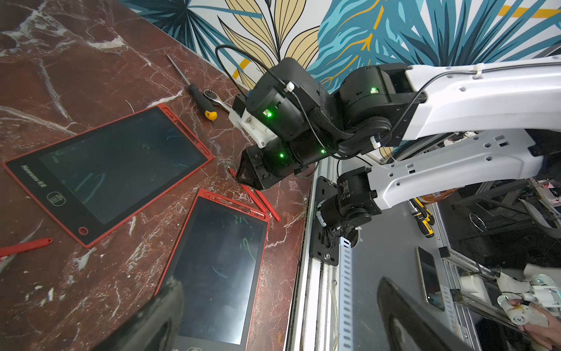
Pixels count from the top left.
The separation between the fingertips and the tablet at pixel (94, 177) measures 13.0 inches.
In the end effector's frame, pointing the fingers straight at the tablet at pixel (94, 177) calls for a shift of 10.6 inches left and 1.7 inches down.
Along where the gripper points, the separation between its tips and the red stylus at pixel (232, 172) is 11.8 inches.
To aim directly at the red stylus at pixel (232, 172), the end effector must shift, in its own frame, down.
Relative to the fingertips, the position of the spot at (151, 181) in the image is higher.
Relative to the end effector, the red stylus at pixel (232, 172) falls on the left.
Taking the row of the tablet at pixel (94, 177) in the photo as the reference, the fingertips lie below it.
